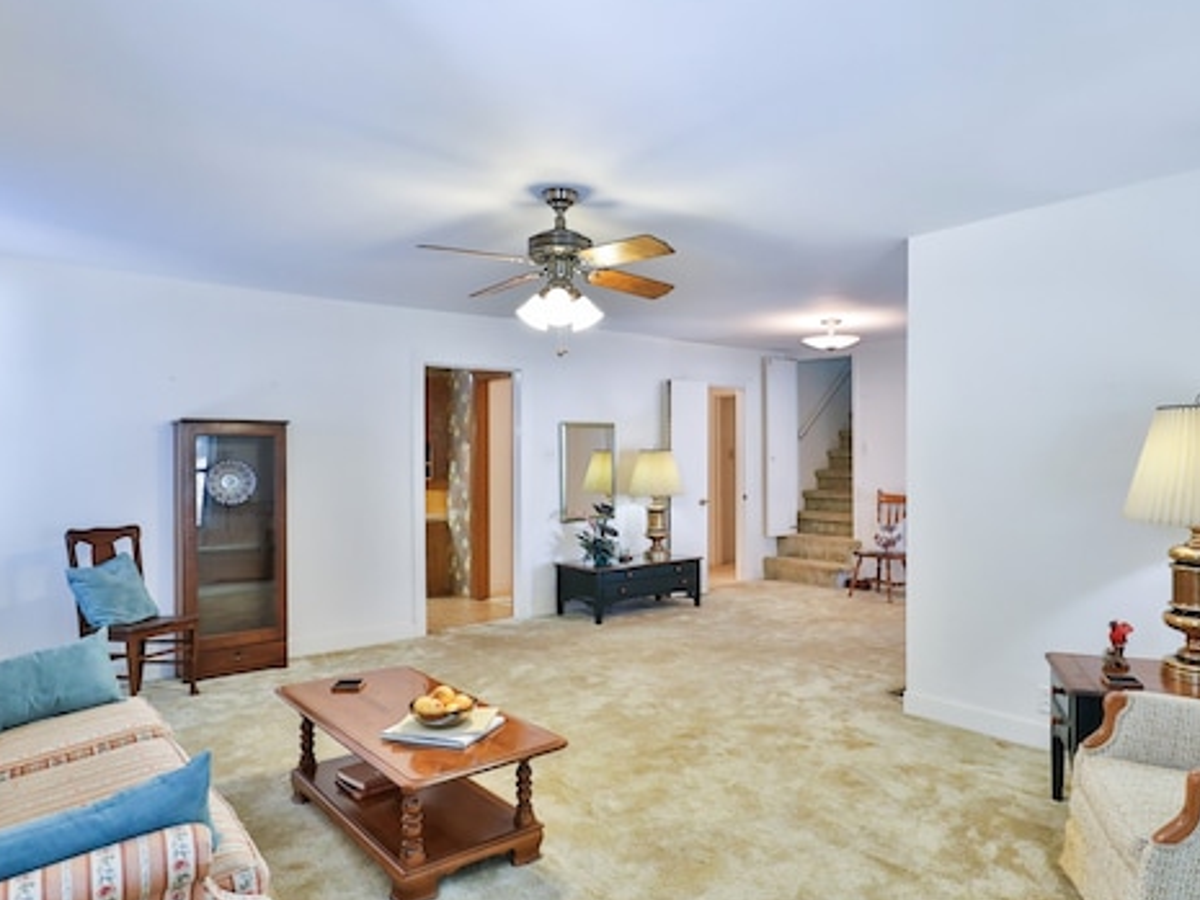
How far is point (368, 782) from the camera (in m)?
2.84
